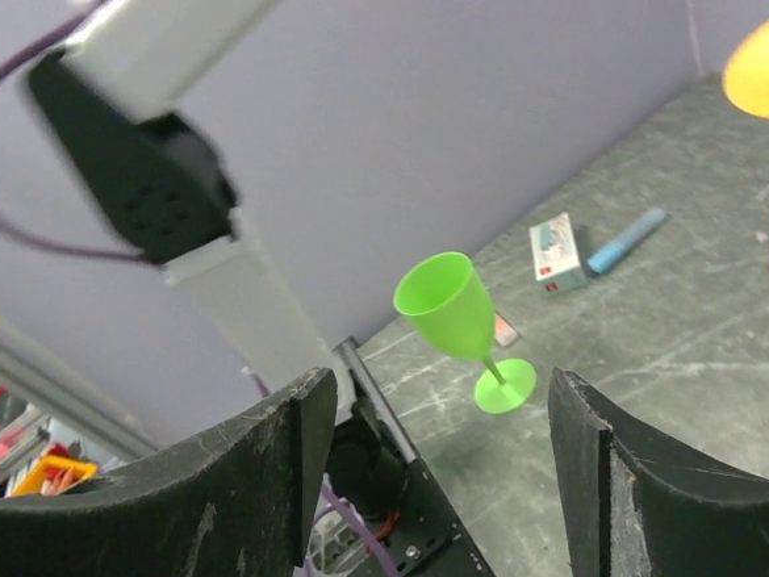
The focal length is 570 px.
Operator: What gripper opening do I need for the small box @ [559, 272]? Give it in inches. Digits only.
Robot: 2.1
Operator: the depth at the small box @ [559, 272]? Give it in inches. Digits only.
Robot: 26.7
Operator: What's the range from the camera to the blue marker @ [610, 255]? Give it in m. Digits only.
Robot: 0.683
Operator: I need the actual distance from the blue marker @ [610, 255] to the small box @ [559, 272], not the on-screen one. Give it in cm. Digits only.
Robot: 6.6
